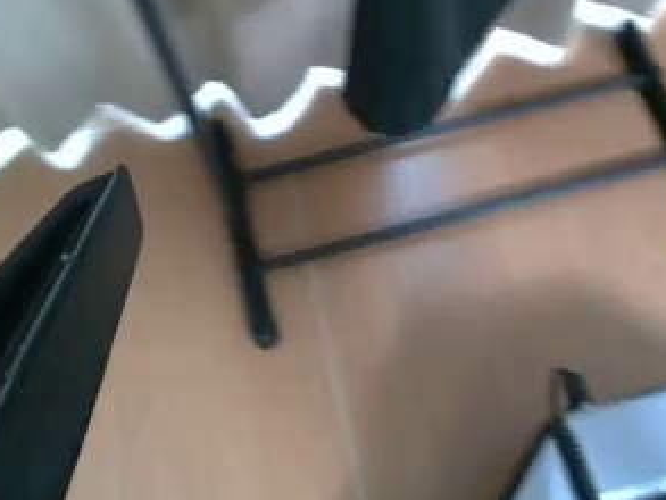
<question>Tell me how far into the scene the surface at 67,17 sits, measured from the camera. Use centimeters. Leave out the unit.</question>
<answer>106.2</answer>
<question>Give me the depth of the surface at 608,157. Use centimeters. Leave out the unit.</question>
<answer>126.1</answer>
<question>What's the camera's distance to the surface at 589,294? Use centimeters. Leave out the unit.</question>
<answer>117.9</answer>
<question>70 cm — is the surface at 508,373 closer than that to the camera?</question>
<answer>no</answer>
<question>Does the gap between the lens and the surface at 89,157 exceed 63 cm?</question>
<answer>yes</answer>
